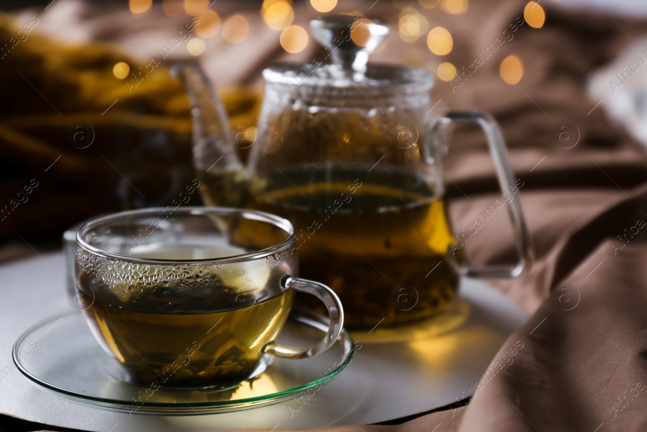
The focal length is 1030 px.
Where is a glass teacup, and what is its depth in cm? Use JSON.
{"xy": [193, 292], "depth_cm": 42.8}
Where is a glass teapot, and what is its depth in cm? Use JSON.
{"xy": [352, 175], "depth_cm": 52.2}
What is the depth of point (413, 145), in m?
0.534
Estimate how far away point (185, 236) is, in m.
0.513
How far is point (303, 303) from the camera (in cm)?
51.8
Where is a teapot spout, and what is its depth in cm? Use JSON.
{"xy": [212, 140], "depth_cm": 58.2}
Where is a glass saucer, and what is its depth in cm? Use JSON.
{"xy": [99, 385], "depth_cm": 43.9}
